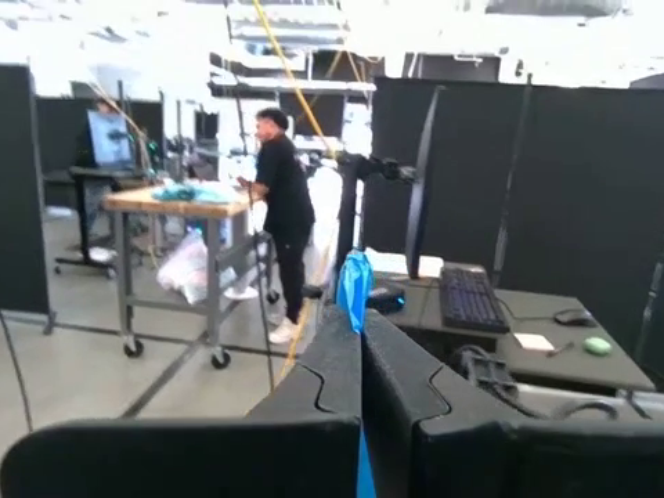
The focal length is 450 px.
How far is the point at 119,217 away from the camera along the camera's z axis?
2758 mm

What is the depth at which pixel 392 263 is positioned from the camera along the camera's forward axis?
5.045 feet

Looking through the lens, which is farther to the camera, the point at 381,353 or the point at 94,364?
the point at 94,364

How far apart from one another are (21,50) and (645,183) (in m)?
6.104

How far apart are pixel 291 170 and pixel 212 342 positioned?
124.4 centimetres

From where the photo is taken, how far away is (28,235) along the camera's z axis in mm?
3198

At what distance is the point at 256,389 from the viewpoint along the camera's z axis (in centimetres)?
260.8

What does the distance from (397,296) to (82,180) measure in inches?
155.74

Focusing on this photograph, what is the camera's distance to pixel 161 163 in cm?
445.7

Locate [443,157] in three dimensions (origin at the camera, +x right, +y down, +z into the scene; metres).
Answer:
(0.607, -0.503, 2.471)

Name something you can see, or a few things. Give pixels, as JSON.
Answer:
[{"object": "blue strip", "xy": [356, 282]}]

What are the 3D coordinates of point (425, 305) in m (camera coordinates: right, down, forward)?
(0.247, 0.150, 1.199)

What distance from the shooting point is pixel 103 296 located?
383.7 cm

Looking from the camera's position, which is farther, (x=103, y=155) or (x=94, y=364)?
(x=103, y=155)

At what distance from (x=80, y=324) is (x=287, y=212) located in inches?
71.57

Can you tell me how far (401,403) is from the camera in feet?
0.218

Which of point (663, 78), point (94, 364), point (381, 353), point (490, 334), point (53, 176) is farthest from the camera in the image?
point (53, 176)

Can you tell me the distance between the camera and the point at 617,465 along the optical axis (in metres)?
0.036
